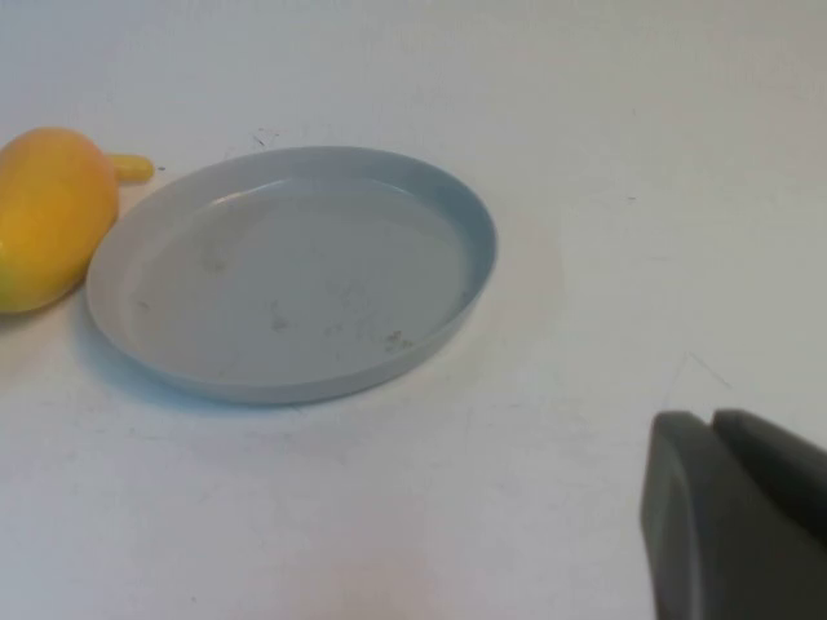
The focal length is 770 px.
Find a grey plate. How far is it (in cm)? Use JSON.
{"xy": [293, 274], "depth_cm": 36.5}
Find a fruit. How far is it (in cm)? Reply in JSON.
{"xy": [58, 184], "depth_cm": 36.4}
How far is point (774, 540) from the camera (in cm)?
8.1
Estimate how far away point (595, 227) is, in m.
0.392
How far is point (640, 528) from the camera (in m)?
0.263
